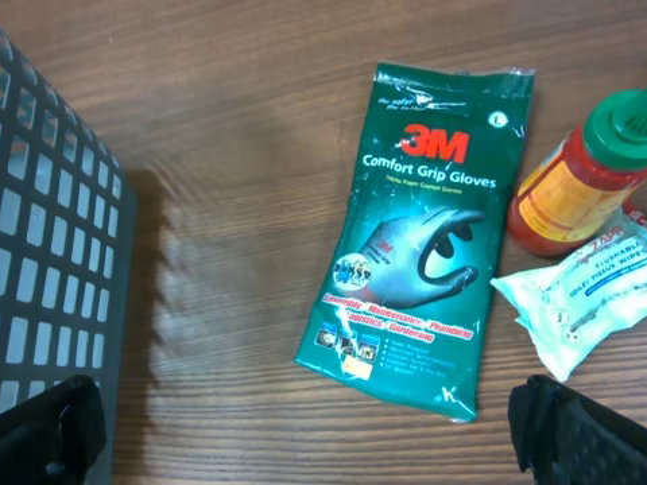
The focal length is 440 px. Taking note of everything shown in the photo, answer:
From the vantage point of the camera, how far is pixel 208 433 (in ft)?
1.165

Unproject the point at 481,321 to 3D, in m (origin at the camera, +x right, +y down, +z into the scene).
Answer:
(0.119, 0.060, 0.332)

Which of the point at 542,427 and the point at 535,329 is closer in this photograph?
the point at 542,427

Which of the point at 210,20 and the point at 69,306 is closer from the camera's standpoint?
the point at 69,306

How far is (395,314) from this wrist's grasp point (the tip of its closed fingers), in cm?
25.3

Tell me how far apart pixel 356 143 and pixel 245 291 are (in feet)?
0.563

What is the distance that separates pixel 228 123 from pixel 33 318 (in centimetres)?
25.9

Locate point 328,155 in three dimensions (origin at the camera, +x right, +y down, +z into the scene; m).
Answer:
(0.004, -0.082, 0.415)

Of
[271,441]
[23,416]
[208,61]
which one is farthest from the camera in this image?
[208,61]

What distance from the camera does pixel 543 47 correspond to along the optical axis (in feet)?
1.353

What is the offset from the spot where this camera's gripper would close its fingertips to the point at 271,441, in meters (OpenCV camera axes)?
(-0.039, 0.124, 0.250)

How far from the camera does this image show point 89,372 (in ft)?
1.066

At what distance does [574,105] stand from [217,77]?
349 mm

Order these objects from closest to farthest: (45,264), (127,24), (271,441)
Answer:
(45,264) < (271,441) < (127,24)

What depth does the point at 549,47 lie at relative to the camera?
0.412m

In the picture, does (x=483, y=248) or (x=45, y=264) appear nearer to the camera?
(x=45, y=264)

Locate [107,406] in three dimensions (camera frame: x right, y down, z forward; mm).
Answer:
(-179, 135, 355)

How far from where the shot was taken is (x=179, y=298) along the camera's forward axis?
39.5cm

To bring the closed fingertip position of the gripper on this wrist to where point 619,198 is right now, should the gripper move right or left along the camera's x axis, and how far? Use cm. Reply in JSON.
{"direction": "right", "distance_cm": 17.3}

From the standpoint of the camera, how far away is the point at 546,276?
12.55 inches

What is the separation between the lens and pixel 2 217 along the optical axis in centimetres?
24.9

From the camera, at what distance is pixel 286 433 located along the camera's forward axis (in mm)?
346

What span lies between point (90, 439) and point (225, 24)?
1.618 ft

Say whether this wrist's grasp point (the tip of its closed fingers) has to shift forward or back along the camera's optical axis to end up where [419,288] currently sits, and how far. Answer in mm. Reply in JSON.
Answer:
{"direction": "forward", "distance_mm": 249}

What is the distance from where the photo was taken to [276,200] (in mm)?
409

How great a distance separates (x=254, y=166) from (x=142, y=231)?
0.415 feet

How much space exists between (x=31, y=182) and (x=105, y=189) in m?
0.088
